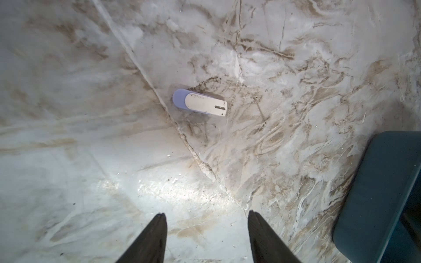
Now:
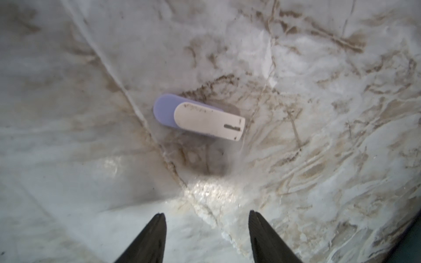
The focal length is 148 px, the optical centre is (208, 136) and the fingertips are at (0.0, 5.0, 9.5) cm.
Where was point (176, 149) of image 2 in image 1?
[185, 125]
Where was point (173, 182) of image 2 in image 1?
[185, 148]
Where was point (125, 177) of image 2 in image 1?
[154, 145]
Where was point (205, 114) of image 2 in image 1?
[203, 100]
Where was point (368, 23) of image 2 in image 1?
[293, 42]
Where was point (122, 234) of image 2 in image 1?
[152, 188]
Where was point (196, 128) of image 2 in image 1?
[198, 109]
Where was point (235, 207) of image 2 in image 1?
[227, 165]
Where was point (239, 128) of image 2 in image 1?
[224, 108]
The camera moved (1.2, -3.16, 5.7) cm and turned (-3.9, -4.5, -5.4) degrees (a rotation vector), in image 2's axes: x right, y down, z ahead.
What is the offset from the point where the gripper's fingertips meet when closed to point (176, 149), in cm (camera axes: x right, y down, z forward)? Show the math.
Match in image 1: (185, 125)
Lens distortion: small
Corrected for the turn = (185, 125) rotated by (3.9, 4.5, 5.4) degrees = (198, 113)
Parallax in y = 113 - 149 = -36 px
Pixels from centre = 113 - 136 = -23 px
Depth = (focal length × move down - pixels from centre × move ahead) / parallax = (148 × (-3.16) - (-23) × 5.7) / (-36) = (-467.68 - (-131.1)) / (-36) = -336.58 / (-36) = 9.3 cm
Right of the camera = (x - centre x) × depth / focal length = (176 - 208) × 9.3 / 148 = -2.0 cm
Down from the camera = (y - centre y) × depth / focal length = (149 - 136) × 9.3 / 148 = 0.8 cm
Offset = (right, down, depth) - fingertips = (-2.0, 0.8, 9.3) - (0.0, 5.0, 9.5) = (-2.0, -4.2, -0.2) cm
If I closed now, would that point be between the fingertips? no
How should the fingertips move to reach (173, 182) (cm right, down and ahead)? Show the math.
Match in image 1: (185, 148)
Lens distortion: small
Corrected for the turn = (185, 148) rotated by (3.9, 4.5, 5.4) degrees = (196, 136)
Parallax in y = 136 - 182 = -46 px
Pixels from centre = 136 - 136 = 0 px
Depth = (focal length × move down - pixels from centre × move ahead) / parallax = (148 × (-3.16) - 0 × 5.7) / (-46) = (-467.68 - 0) / (-46) = -467.68 / (-46) = 10.2 cm
Right of the camera ≈ -2.4 cm
Down from the camera ≈ 3.0 cm
Offset = (right, down, depth) - fingertips = (-2.4, 3.0, 10.2) - (0.0, 5.0, 9.5) = (-2.4, -2.0, 0.7) cm
If I closed now, would that point be between the fingertips? no
